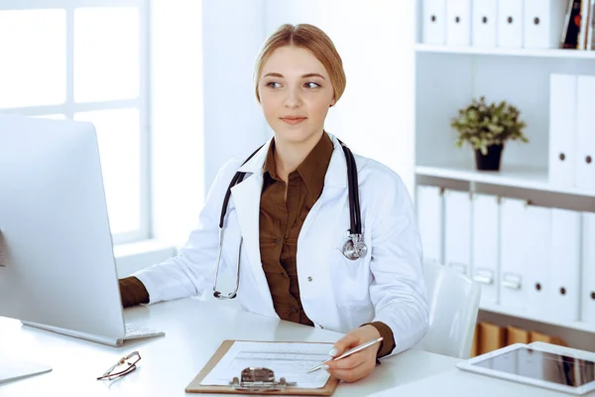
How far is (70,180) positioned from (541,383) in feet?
2.73

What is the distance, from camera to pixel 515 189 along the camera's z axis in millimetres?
3562

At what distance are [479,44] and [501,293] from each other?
2.65ft

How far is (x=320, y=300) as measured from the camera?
2156mm

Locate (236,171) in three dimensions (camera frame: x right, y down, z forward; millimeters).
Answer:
(-142, -63, 2320)

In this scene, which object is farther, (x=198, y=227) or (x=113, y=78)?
(x=113, y=78)

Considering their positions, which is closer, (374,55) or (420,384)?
(420,384)

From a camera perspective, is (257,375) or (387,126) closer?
(257,375)

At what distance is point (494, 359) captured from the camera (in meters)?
1.72

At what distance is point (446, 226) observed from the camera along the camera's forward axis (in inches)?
132

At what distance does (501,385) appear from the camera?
1.61 m

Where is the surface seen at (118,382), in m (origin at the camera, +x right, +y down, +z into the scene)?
(-0.31, 0.32, 1.71)

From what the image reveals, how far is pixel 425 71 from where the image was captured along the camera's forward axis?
3.38 m

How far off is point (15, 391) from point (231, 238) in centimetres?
72

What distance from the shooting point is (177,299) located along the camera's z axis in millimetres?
2252

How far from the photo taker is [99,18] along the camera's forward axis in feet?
11.9

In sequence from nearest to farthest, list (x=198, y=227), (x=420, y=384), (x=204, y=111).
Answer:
(x=420, y=384), (x=198, y=227), (x=204, y=111)

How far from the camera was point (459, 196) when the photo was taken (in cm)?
330

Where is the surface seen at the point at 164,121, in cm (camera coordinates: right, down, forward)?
(-50, -29, 375)

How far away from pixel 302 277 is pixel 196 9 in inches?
67.3

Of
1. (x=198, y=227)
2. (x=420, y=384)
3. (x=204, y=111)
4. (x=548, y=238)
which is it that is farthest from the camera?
(x=204, y=111)

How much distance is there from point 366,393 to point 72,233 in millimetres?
557

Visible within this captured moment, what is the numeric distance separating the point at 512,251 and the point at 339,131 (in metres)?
0.86
